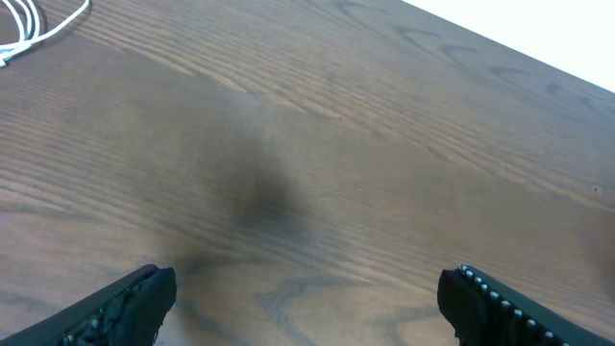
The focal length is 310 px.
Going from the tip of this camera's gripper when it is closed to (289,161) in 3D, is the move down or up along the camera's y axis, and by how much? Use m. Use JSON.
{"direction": "up", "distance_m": 0.046}

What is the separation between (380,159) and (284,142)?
11.8 cm

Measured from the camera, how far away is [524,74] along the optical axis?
59.1cm

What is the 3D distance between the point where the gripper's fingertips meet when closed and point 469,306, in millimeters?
47

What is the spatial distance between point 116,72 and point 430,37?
1.609 feet

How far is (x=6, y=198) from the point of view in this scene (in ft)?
0.780

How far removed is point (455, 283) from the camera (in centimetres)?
9.7

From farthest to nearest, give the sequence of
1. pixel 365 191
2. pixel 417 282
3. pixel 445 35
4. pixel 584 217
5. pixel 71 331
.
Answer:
pixel 445 35, pixel 584 217, pixel 365 191, pixel 417 282, pixel 71 331

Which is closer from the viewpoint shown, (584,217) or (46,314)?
(46,314)

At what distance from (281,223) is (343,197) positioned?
0.076 meters

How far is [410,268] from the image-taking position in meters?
0.319

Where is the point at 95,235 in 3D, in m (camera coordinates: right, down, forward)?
(-0.169, 0.049, 0.245)

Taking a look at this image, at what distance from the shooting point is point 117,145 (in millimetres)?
284

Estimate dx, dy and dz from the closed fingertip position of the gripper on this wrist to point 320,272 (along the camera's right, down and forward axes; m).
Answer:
(0.011, 0.057, 0.193)

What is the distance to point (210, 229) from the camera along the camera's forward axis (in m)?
0.276

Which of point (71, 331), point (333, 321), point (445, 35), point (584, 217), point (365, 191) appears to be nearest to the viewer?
point (71, 331)

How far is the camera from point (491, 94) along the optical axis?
0.522 m

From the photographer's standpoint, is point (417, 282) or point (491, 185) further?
point (491, 185)

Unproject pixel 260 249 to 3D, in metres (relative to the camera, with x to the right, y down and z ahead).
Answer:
(-0.044, 0.068, 0.281)

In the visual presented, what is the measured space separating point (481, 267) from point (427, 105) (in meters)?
0.232

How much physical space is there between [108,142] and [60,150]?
3.6 cm

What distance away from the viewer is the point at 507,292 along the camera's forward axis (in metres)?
0.076

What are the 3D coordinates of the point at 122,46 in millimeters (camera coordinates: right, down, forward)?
(-204, -139, 337)

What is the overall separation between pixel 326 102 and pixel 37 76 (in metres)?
0.295

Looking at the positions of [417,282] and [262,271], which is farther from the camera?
[417,282]

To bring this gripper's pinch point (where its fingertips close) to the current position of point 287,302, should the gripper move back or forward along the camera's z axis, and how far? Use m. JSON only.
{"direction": "forward", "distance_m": 0.172}

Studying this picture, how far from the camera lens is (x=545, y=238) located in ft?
1.310
